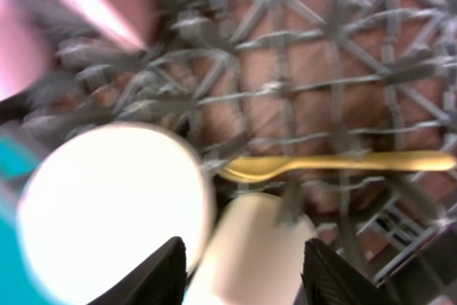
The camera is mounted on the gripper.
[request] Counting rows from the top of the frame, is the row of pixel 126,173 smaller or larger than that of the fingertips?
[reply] The row number is smaller for pixel 126,173.
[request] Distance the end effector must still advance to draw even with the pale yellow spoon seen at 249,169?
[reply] In the pointing direction, the distance still to close between the jaws and the pale yellow spoon seen at 249,169 is 11.8 cm.
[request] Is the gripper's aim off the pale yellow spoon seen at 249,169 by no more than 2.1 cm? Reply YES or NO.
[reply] NO
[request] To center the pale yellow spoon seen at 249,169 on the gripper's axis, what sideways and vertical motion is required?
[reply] In the gripper's own frame, pointing the fingers straight at the pale yellow spoon seen at 249,169 calls for a shift of 0.4 cm to the right and 3.1 cm down.
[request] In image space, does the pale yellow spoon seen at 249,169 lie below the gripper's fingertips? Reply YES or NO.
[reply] NO.
